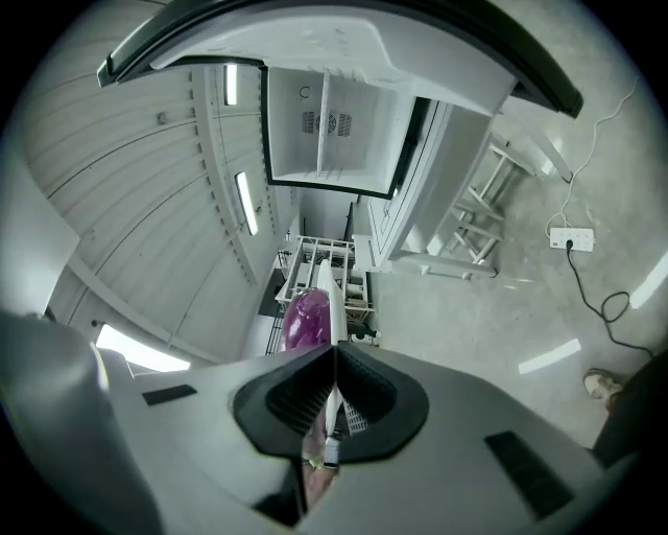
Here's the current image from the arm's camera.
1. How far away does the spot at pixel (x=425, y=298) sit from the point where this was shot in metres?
1.46m
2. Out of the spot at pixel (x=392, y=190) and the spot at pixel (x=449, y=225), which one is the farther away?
the spot at pixel (x=449, y=225)
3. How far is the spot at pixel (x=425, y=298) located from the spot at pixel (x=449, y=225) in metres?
1.00m
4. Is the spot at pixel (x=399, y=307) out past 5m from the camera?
nope
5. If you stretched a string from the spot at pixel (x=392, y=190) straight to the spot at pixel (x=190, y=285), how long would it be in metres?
2.59m
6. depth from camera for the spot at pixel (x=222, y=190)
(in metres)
1.88m
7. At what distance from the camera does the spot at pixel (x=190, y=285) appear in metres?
1.71m
